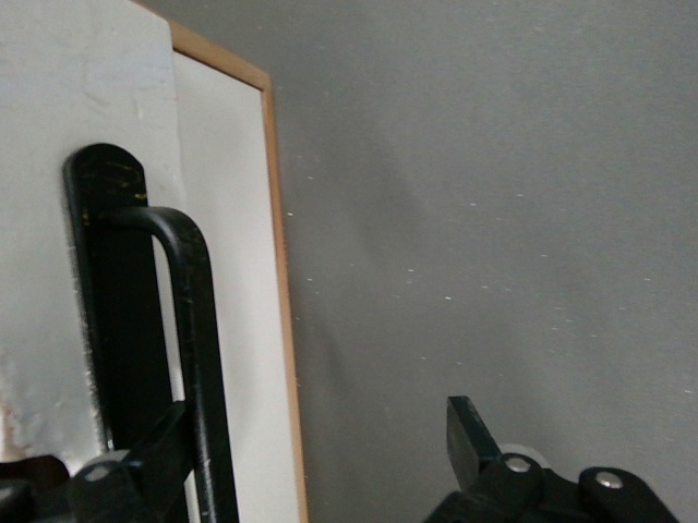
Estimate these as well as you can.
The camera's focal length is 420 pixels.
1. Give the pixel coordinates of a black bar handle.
(192, 316)
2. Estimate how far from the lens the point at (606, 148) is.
It's roughly 232 millimeters from the lens.
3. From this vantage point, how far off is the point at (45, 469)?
That's 128 millimeters.
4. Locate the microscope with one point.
I'd need a view that shows the microscope, and this one doesn't.
